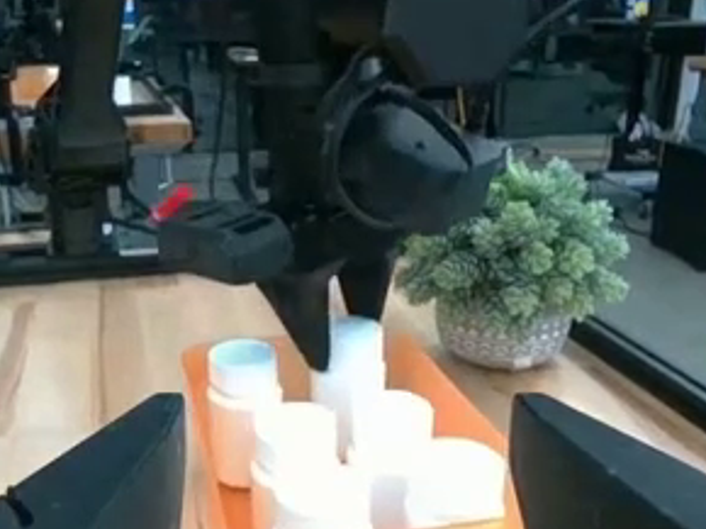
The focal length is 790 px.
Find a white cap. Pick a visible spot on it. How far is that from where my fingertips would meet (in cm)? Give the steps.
Where the fingertips would meet: pixel (364, 438), depth ≈ 10.9 cm
White cap: pixel (242, 362), depth ≈ 40.1 cm
Ahead = object depth - fingertip depth = 40.1 - 10.9 = 29.2 cm
Right of the fingertips ≈ -3.4 cm
Down from the fingertips ≈ 1.1 cm
Distance = sqrt(ahead^2 + right^2 + down^2) = sqrt(29.2^2 + (-3.4)^2 + 1.1^2) = 29.4 cm
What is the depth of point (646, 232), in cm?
387.6
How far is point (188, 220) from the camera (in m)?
0.347
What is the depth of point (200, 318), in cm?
65.8
